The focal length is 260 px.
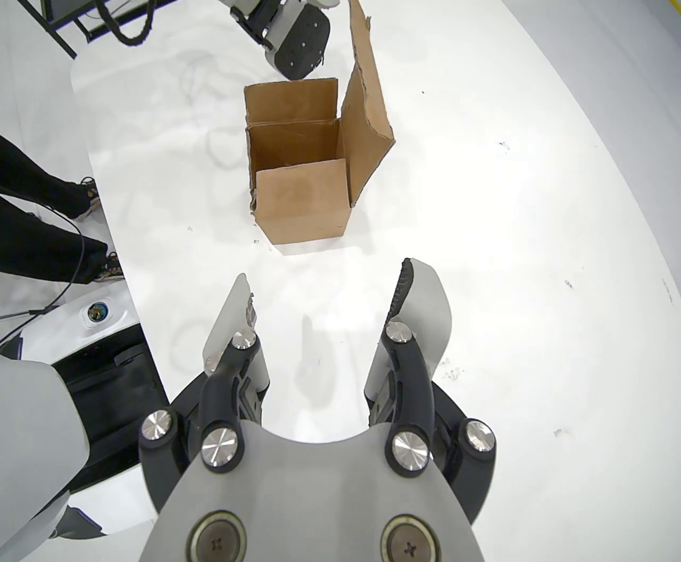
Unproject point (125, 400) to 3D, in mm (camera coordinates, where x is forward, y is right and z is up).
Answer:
(574, -459, -271)

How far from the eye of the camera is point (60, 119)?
965mm

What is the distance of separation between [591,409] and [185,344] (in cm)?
44.2

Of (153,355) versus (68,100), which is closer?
(153,355)

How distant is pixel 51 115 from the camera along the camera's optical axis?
968mm

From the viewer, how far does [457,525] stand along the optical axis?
4.9cm

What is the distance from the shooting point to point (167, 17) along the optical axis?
32.2 centimetres

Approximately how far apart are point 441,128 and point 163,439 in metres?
0.366

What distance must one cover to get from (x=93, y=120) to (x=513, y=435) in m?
0.603

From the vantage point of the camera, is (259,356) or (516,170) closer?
(259,356)

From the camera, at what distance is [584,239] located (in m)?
0.287

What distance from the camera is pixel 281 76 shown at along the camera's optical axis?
12.12 inches

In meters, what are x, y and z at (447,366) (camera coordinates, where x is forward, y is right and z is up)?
(0.270, 0.122, -0.092)

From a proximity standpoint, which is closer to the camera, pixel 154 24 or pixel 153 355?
pixel 153 355

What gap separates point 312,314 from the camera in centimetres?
27.4

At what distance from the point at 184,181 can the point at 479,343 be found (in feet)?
1.210

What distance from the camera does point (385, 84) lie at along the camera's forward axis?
30.8 cm

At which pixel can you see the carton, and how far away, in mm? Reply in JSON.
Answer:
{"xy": [300, 200], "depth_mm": 203}
